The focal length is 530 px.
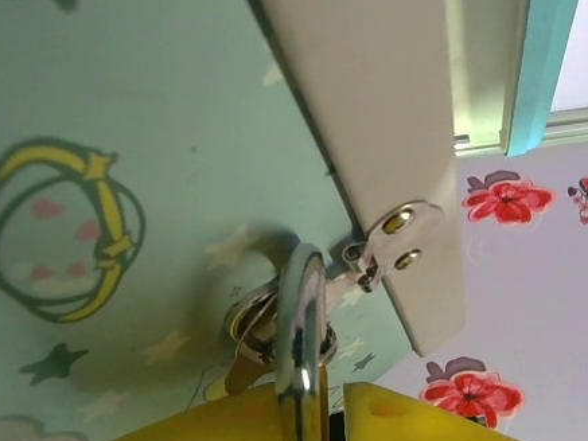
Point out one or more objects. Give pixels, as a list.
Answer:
- silver shackle (303, 307)

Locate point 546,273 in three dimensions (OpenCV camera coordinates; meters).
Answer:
(0.332, 0.070, 0.683)

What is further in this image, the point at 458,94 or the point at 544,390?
the point at 544,390

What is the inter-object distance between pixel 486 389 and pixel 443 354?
65mm

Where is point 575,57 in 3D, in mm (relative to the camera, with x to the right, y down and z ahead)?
(348, -202, 635)

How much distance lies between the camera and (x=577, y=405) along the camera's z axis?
608mm

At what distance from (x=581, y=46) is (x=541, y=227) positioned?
9.37 inches

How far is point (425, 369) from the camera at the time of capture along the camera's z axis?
674mm

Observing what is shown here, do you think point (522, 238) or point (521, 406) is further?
point (522, 238)

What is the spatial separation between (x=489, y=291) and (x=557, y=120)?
0.27 meters

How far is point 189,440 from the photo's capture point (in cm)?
7.2

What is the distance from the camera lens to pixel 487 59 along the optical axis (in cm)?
21.7

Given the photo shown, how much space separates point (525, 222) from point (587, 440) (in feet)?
0.92

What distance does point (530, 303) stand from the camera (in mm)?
673

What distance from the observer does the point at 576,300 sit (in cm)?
65.7

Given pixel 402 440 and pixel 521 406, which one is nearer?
pixel 402 440

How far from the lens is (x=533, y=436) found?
608 mm

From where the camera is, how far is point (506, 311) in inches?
26.64
